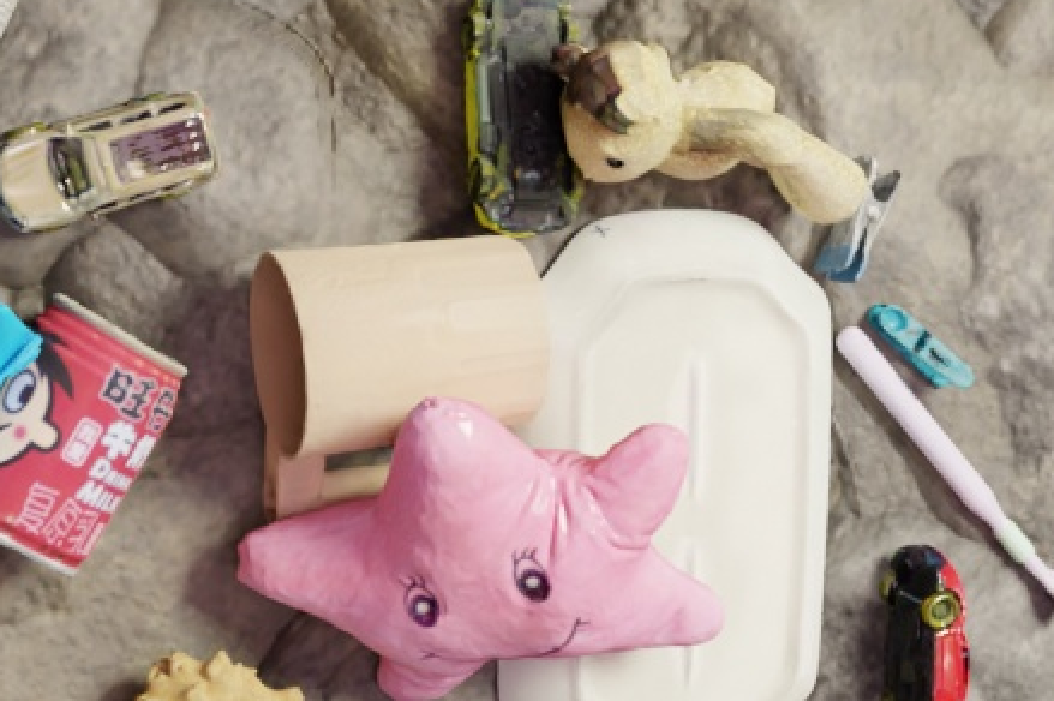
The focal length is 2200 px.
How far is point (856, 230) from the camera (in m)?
0.967
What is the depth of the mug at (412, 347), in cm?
90.4
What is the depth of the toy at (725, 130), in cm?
91.6
